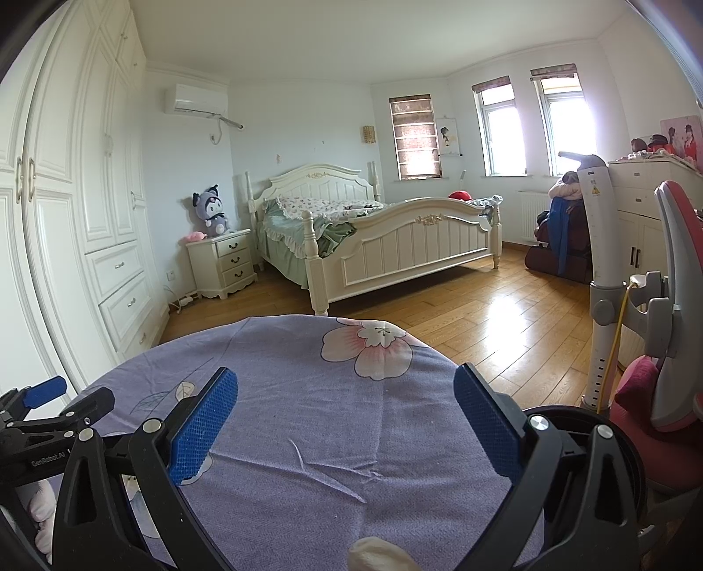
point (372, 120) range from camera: 3.52 m
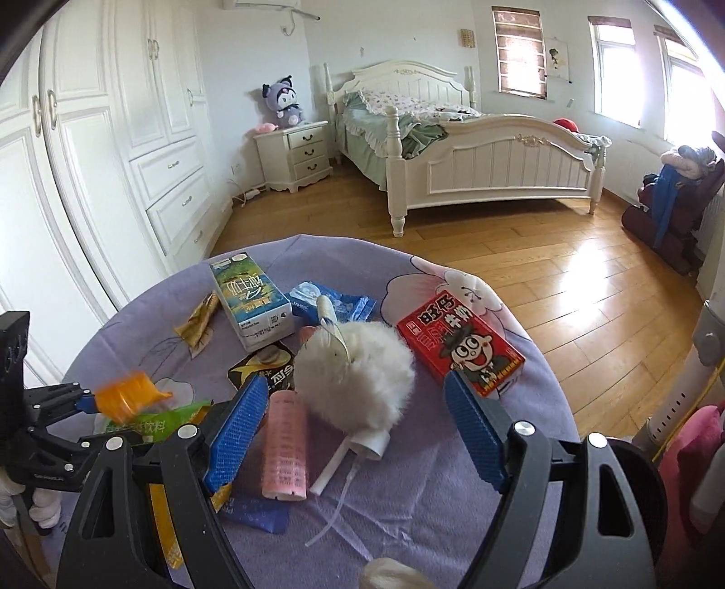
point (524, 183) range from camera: 1.43 m
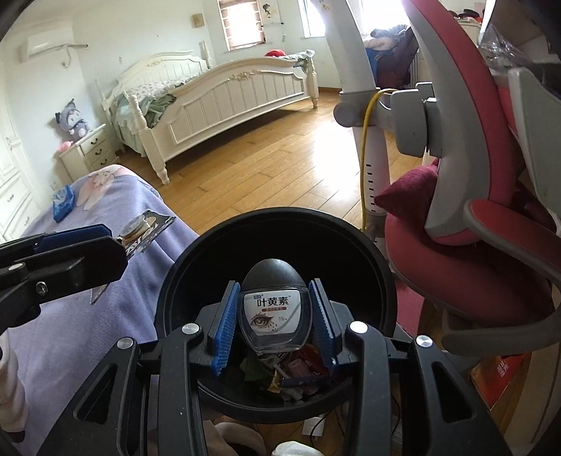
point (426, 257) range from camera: 0.28 m
